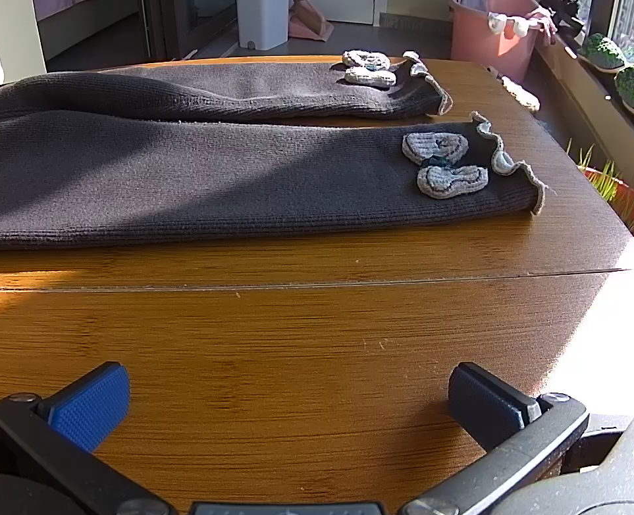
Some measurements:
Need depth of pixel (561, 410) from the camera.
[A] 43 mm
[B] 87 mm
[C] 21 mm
[B] 87 mm
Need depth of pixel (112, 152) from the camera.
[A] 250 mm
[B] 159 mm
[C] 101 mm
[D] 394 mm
[A] 250 mm
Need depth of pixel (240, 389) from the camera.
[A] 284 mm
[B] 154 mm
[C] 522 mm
[B] 154 mm
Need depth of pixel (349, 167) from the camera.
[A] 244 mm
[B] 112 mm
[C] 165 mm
[A] 244 mm
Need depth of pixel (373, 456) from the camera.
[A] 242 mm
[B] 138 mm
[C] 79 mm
[B] 138 mm
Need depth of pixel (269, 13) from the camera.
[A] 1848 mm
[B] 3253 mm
[A] 1848 mm
